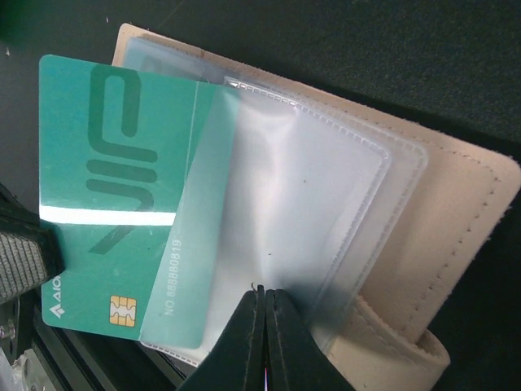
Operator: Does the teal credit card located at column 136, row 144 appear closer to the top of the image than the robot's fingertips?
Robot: yes
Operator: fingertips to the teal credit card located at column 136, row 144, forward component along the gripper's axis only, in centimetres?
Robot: 1.3cm
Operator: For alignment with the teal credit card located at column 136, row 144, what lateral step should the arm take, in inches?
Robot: left by 1.4in
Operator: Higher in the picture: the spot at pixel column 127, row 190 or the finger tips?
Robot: the spot at pixel column 127, row 190
